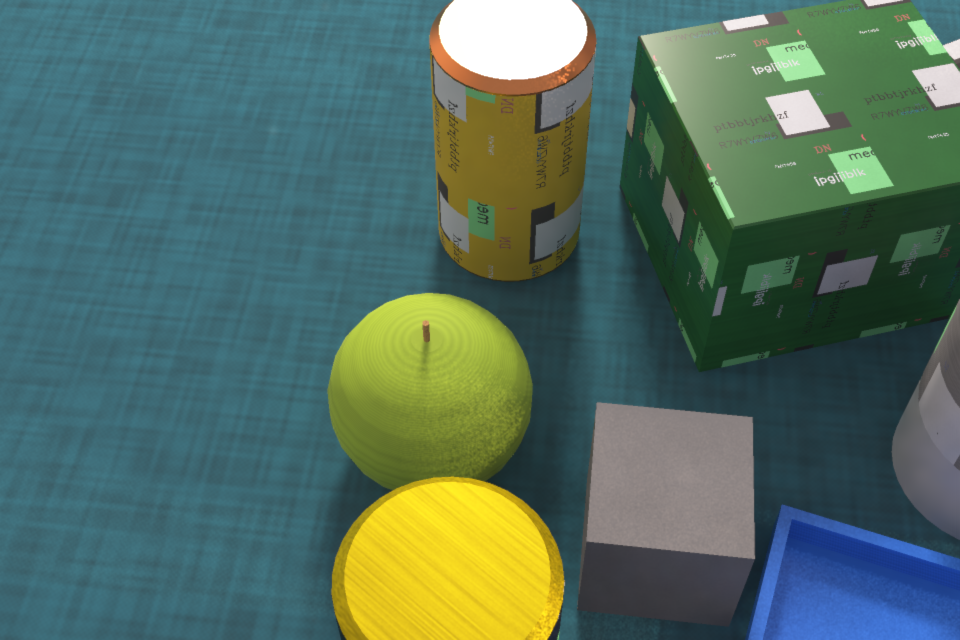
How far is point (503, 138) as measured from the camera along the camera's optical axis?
1.606ft

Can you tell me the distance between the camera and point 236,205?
596mm

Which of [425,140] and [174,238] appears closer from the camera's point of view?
[174,238]

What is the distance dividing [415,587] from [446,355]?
124 mm

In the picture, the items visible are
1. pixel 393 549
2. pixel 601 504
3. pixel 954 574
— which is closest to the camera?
pixel 393 549

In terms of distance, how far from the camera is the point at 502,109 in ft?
1.566

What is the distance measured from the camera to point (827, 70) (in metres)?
0.511

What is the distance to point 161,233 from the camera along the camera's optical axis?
586 millimetres

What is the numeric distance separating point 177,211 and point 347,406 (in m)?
0.185

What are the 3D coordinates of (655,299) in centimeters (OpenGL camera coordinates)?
(7.9, 0.9, -56.1)

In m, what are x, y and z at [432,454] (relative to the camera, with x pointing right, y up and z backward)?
(-0.017, -0.049, -0.452)

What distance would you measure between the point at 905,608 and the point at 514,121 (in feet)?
0.779

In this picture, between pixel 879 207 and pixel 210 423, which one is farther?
pixel 210 423

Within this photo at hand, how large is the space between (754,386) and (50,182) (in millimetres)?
349

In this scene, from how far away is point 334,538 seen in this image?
490mm

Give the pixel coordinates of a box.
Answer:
[797, 177]

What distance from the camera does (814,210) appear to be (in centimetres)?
46.5

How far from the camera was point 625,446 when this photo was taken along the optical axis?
44.8 centimetres

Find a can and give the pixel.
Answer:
[511,132]
